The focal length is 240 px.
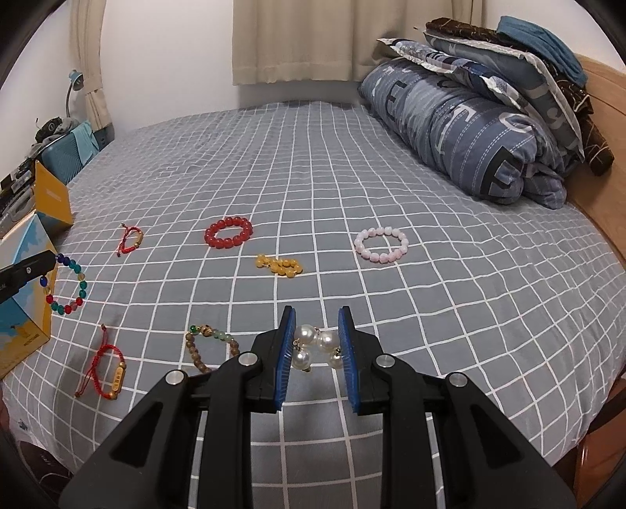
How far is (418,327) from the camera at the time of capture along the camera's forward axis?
228mm

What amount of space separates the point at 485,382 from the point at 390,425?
208 millimetres

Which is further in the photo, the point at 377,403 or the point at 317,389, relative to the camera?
the point at 317,389

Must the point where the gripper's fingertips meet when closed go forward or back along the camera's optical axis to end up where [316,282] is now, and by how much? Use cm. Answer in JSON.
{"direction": "forward", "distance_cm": 14.5}

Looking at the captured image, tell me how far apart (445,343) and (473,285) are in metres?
0.097

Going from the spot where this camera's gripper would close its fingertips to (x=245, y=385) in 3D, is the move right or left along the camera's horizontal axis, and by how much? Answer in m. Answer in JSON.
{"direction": "left", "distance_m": 0.025}

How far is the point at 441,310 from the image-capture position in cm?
24.0

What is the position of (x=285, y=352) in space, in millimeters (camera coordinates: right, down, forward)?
(-13, 36, 84)

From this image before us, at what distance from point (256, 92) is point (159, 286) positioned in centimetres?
107.8

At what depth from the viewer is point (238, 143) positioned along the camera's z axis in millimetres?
726

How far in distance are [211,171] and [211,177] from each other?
0.145 feet

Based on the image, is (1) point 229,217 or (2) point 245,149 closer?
(1) point 229,217

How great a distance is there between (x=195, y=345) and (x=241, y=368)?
0.179 meters

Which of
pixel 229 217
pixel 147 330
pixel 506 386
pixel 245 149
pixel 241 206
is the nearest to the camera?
pixel 506 386

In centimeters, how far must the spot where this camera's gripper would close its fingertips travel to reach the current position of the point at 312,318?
11.4

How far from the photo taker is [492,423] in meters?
0.042

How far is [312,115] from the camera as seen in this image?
87.9cm

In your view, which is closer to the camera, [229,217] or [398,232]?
[398,232]

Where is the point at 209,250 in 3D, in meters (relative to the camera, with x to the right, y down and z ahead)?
(-0.156, -0.005, 0.314)

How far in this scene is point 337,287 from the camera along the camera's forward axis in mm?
270

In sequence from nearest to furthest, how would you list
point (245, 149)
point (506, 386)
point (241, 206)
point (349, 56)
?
1. point (506, 386)
2. point (241, 206)
3. point (245, 149)
4. point (349, 56)

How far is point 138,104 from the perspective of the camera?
0.838 m

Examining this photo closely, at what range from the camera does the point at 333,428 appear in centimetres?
15.4

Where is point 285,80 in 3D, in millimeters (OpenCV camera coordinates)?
(-144, -730, 809)

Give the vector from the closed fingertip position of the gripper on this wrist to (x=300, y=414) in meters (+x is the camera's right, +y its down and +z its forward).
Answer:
(-0.017, 0.094, 0.036)

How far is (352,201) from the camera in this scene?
0.414 meters

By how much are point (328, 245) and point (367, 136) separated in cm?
63.4
